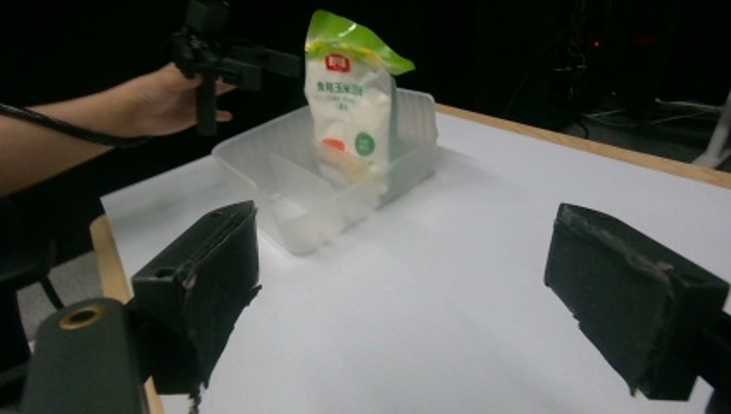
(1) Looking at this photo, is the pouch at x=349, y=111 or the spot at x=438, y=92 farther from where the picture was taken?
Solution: The spot at x=438, y=92
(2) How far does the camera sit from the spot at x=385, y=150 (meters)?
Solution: 0.399m
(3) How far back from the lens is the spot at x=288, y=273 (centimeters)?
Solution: 36.2cm
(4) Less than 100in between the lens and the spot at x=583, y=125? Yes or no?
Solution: Yes
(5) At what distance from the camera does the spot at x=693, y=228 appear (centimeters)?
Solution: 32.9cm
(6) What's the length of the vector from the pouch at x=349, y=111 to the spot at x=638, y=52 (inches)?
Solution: 77.0in
